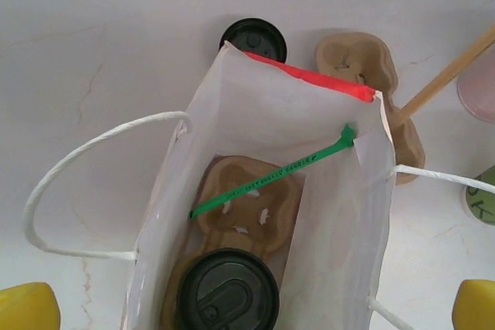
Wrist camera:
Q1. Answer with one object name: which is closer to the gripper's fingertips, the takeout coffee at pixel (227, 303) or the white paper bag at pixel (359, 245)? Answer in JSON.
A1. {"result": "white paper bag"}

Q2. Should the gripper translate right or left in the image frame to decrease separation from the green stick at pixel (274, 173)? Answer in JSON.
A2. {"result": "right"}

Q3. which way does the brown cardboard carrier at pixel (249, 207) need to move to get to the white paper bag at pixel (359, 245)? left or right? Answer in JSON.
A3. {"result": "right"}

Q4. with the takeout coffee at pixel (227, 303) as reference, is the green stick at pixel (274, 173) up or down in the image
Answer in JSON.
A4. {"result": "up"}

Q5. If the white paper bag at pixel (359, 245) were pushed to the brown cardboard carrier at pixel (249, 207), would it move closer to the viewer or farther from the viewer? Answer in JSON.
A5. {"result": "farther"}

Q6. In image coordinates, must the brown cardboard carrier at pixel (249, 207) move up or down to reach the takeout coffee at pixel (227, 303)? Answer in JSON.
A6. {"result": "down"}

